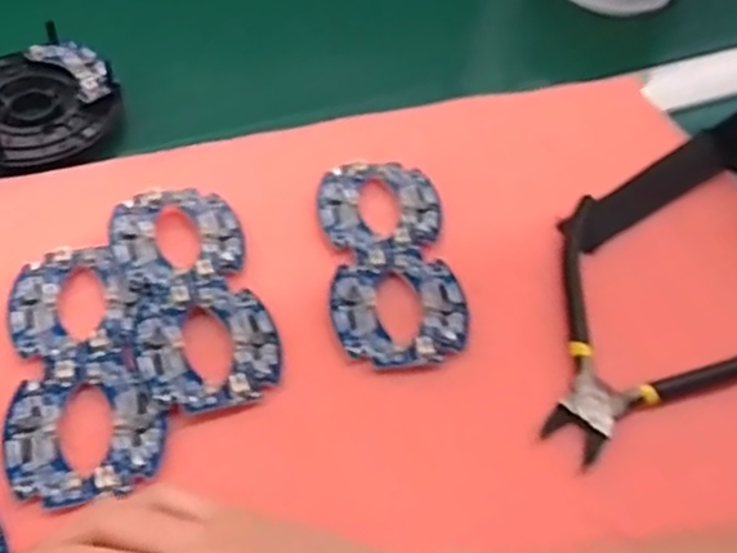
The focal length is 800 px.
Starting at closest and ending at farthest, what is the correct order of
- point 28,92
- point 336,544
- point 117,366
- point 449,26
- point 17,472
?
point 336,544 → point 17,472 → point 117,366 → point 28,92 → point 449,26

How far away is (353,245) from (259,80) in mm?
959

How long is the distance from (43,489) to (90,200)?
159 mm

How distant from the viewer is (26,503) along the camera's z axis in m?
0.320

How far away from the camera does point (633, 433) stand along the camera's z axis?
0.366 metres

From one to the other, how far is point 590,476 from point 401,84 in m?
0.964

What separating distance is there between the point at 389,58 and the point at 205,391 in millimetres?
961

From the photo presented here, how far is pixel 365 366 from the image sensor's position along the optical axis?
37.5 cm

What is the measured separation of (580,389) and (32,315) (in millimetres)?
255

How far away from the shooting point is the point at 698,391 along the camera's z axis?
15.18 inches

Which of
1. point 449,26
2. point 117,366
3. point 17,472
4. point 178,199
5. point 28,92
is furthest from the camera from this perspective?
point 449,26

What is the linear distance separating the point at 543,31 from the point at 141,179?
29.71 inches

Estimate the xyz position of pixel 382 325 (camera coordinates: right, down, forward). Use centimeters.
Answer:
(0.6, 2.3, 38.8)

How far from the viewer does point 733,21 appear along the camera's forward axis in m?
0.861

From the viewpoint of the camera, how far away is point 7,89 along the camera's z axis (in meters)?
0.463

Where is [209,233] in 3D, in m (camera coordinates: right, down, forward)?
(-0.082, -0.022, 0.405)

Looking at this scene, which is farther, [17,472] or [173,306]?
[173,306]

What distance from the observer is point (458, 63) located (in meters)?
1.159

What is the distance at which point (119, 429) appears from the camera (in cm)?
33.9

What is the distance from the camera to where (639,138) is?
492 mm

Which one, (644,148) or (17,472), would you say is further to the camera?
(644,148)

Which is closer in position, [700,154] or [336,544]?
[336,544]

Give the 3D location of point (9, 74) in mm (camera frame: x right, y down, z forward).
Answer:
(-220, -124, 470)
